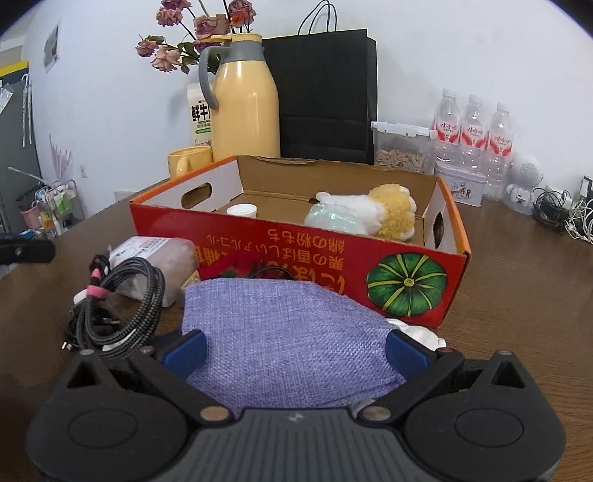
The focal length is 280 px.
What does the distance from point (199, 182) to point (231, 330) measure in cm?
28.7

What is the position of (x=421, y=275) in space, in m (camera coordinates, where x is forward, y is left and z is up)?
(0.178, -0.086, -0.005)

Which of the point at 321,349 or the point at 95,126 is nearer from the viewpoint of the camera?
the point at 321,349

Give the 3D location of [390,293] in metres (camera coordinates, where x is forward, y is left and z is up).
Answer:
(0.196, -0.069, -0.019)

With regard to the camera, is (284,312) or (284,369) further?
(284,312)

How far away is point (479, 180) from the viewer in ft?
1.382

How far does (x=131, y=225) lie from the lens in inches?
15.14

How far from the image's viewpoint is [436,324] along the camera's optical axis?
0.643ft

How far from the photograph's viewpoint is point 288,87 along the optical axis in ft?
1.674

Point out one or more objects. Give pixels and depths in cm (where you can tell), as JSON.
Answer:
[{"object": "woven pouch", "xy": [289, 334], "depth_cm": 14.2}, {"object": "cardboard box", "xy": [304, 256], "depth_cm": 20.7}, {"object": "coiled cable", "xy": [122, 308]}]

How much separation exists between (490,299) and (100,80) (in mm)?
1569

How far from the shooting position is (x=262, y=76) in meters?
0.421

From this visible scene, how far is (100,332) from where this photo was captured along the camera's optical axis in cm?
17.5

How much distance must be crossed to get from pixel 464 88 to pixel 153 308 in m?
0.683

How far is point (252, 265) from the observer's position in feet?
0.755

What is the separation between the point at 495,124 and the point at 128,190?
139.9cm

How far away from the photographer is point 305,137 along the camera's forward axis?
55.2 centimetres

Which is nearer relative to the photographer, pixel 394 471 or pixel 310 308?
pixel 394 471
